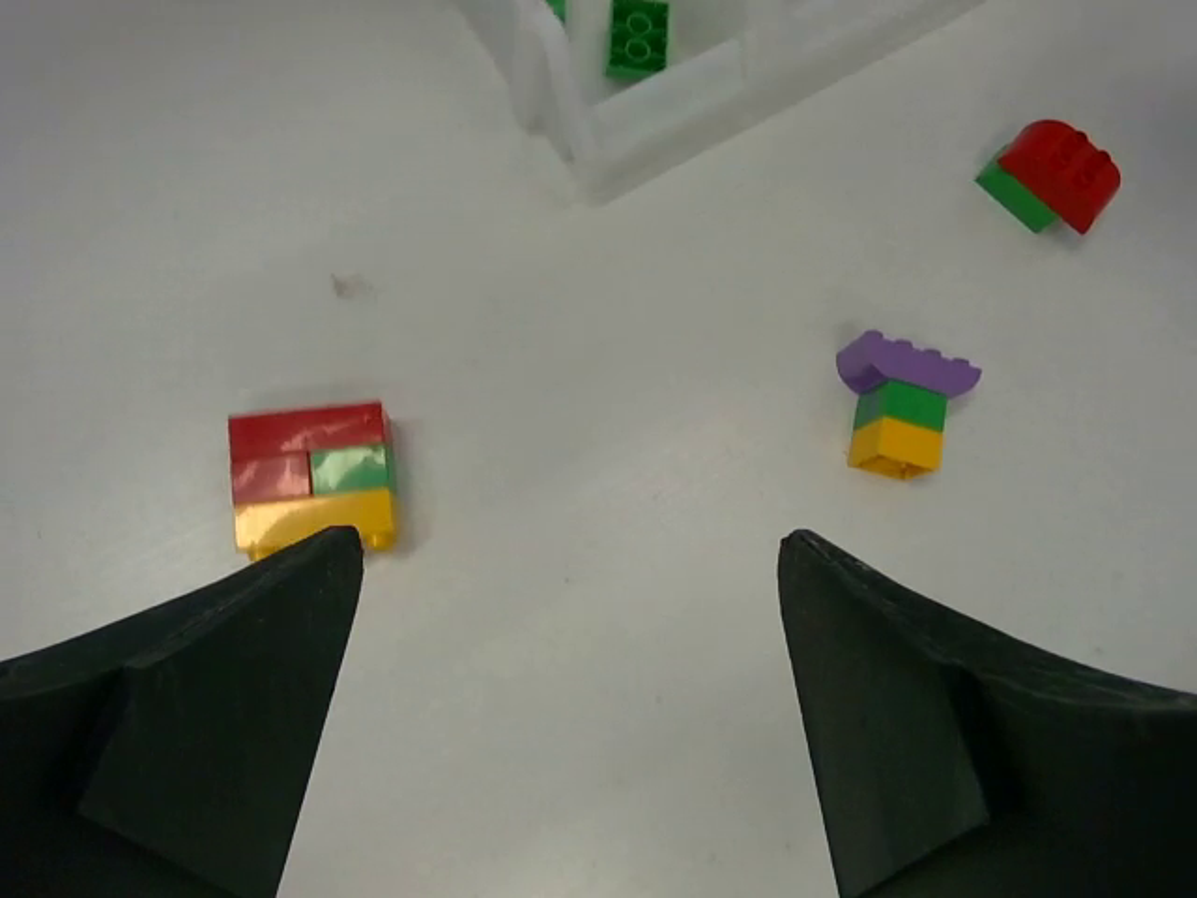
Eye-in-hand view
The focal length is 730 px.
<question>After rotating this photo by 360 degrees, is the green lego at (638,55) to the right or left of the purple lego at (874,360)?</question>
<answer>Left.</answer>
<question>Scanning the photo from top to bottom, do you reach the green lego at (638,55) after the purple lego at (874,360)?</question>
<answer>No.</answer>
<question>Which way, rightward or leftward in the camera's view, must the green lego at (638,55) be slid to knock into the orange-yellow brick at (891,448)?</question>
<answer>Rightward.</answer>
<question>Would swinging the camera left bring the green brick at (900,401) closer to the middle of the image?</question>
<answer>No.</answer>
